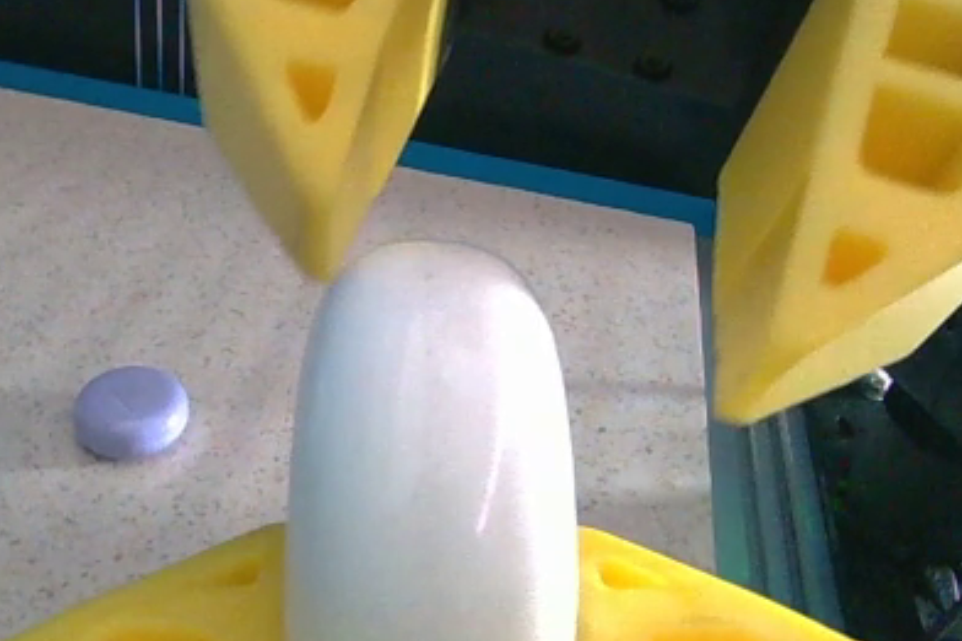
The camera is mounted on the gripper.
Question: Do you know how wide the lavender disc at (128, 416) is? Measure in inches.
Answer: 2.0 inches.

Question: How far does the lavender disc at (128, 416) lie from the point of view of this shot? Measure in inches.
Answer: 16.2 inches.

